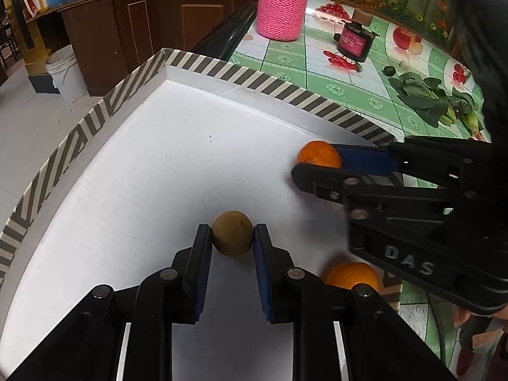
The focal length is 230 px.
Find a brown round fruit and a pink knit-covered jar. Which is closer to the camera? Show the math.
Brown round fruit: at (233, 227), depth ≈ 11.4 cm
Pink knit-covered jar: at (282, 3), depth ≈ 25.9 cm
Depths: 11.4 < 25.9
Closer to the camera: brown round fruit
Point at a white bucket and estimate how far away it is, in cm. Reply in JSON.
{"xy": [62, 63], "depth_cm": 110.4}
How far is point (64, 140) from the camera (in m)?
0.11
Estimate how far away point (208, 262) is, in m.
0.11
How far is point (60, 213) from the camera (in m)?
0.12
